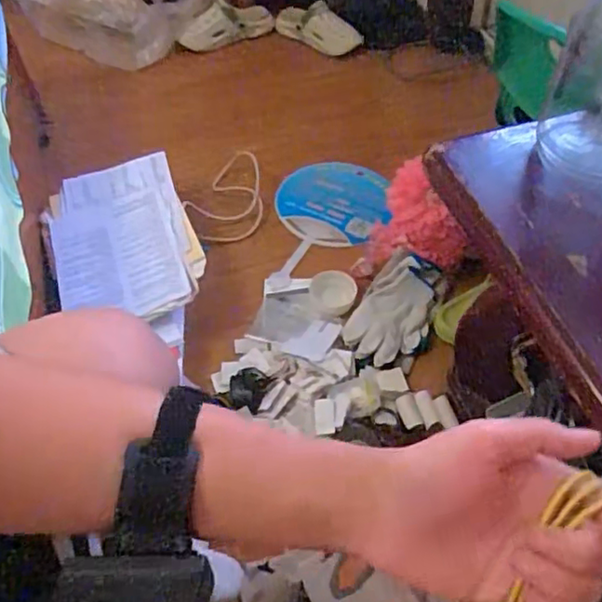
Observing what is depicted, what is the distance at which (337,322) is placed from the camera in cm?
112.7

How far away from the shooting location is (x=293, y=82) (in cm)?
164.6

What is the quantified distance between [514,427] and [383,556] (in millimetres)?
94

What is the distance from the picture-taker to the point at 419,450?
1.041 ft

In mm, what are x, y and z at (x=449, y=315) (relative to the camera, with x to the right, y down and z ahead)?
(279, 26, 1129)

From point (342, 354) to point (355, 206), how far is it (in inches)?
16.43

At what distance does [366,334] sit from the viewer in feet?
3.56

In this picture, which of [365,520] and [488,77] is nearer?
[365,520]

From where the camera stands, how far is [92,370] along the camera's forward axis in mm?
359

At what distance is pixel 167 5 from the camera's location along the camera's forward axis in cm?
161.3

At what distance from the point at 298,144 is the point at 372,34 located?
0.42m

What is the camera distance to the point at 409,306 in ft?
3.60

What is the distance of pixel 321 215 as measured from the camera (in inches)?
53.32

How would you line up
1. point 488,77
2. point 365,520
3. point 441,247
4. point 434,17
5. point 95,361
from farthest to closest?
point 434,17 > point 488,77 > point 441,247 > point 95,361 > point 365,520

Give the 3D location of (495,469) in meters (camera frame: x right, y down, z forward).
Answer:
(0.099, 0.085, 0.311)

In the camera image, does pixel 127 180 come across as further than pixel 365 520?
Yes

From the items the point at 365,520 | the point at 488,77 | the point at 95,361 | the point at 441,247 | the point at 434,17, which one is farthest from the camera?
the point at 434,17

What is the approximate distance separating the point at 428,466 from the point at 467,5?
1747 mm

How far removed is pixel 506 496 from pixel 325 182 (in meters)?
1.13

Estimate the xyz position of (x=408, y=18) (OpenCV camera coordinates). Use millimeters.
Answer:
(324, -847, 1765)

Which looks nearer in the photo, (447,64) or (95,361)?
(95,361)

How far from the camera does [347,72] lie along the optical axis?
1.64 m

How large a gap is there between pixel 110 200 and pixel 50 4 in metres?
0.81
